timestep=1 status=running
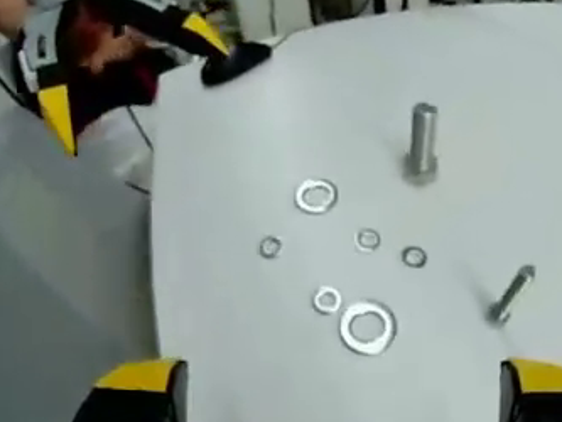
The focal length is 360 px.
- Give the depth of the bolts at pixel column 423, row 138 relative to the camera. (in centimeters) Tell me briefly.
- Looks like 24.8 centimetres.
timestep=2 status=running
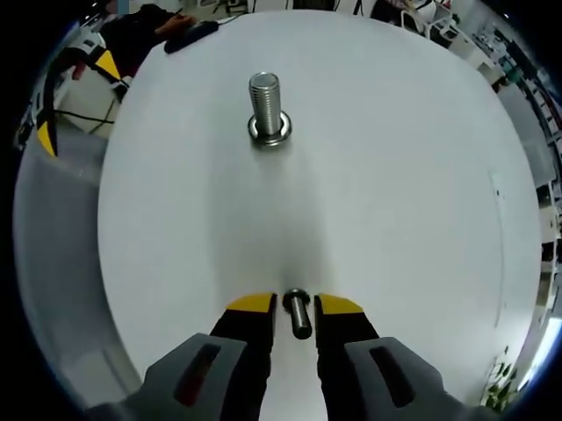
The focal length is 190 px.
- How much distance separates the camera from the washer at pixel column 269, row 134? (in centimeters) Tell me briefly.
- Roughly 13.4 centimetres from the viewpoint.
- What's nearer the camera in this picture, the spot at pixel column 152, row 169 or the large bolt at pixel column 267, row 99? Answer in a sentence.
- The large bolt at pixel column 267, row 99 is closer to the camera.
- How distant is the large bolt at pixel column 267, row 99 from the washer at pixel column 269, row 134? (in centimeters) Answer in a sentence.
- It's about 3.8 centimetres.
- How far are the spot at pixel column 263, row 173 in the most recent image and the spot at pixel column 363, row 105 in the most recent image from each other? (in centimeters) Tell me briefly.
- Estimated: 13.1 centimetres.
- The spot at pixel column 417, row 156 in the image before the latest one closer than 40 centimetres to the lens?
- Yes
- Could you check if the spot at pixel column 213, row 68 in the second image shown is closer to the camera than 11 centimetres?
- No
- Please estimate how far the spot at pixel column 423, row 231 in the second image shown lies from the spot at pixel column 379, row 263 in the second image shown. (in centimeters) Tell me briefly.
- Estimated: 5.8 centimetres.
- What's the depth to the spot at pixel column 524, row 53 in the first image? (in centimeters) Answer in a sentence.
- It's about 39.5 centimetres away.
